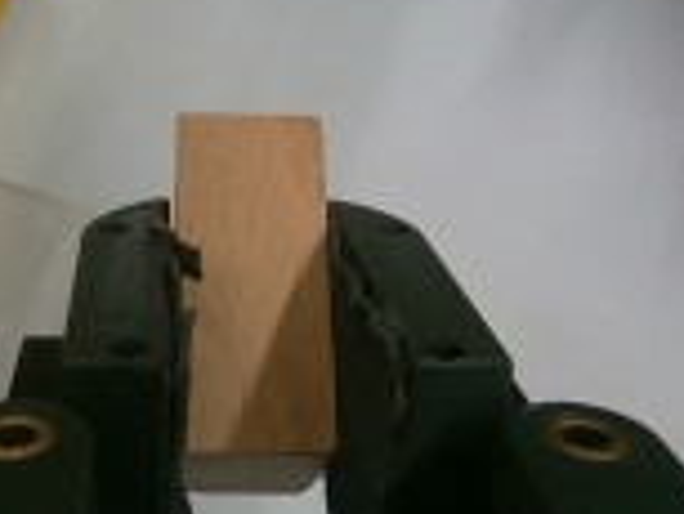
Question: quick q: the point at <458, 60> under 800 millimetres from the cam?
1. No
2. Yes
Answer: 2

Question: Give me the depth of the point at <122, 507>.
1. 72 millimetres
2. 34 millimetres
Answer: 1

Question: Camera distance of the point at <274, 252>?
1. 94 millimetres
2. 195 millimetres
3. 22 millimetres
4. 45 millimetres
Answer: 1

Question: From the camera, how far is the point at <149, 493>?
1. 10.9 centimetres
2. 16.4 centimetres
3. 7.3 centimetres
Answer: 3

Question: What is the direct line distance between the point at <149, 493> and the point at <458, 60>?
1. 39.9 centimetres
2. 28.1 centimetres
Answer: 2

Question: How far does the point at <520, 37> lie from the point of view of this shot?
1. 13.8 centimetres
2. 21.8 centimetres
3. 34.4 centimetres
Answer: 3

